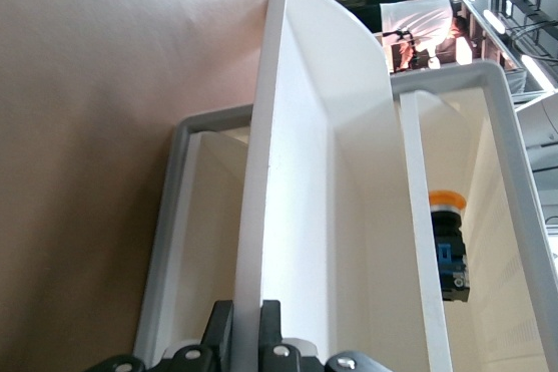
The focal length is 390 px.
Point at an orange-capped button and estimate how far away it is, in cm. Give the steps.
Position in the image: (448, 253)
Endpoints: (446, 191), (452, 300)
Apparent size = √((452 − 446)² + (300 − 191)²) = 109 px
Real size ≈ 8.2 cm
Distance = focal length × real size ÷ apparent size = 390 × 8.2 ÷ 109 = 29.3 cm
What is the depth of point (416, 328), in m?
0.310
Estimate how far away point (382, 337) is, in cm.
32.1
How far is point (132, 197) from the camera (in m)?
0.312
